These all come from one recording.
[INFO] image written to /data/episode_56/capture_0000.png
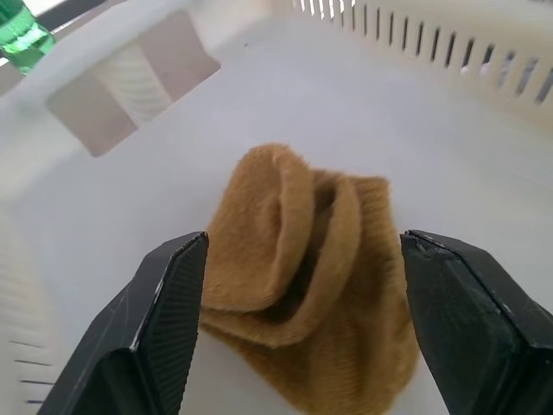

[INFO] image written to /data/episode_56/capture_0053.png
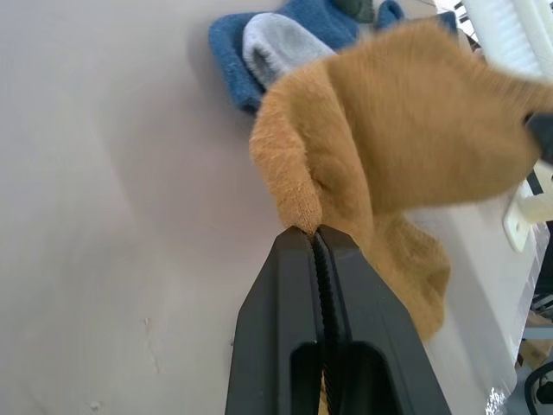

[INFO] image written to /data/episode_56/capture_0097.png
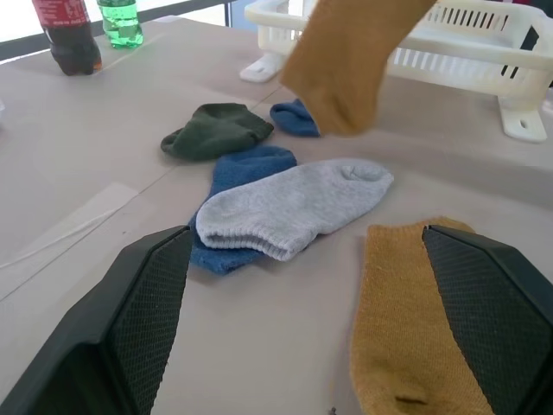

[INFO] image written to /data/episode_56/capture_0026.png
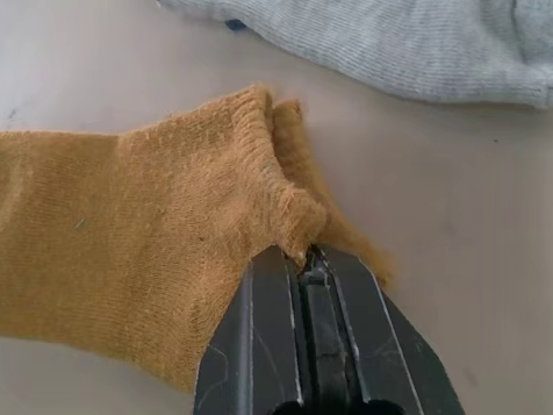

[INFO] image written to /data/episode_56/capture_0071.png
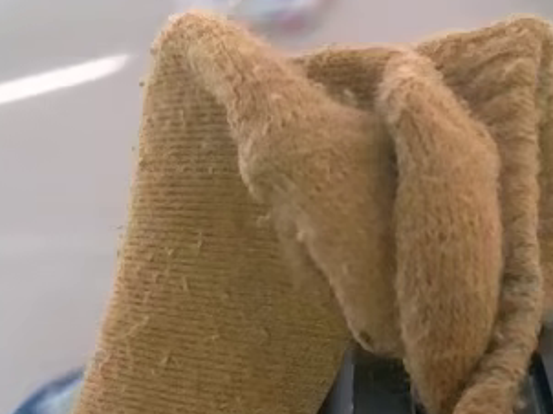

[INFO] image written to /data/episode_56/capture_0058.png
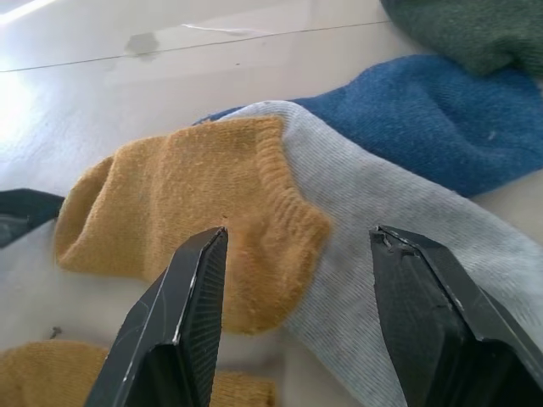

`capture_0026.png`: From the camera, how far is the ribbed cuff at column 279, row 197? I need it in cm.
9.8 cm

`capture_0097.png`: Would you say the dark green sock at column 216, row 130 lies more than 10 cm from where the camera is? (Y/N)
Y

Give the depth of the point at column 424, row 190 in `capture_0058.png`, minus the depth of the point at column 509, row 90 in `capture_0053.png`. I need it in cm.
-3.0 cm

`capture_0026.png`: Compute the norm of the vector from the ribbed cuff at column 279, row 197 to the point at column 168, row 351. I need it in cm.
5.4 cm

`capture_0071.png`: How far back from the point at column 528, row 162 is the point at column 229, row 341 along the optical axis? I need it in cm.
2.5 cm

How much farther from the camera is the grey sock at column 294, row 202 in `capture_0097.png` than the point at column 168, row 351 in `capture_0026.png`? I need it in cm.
15.4 cm

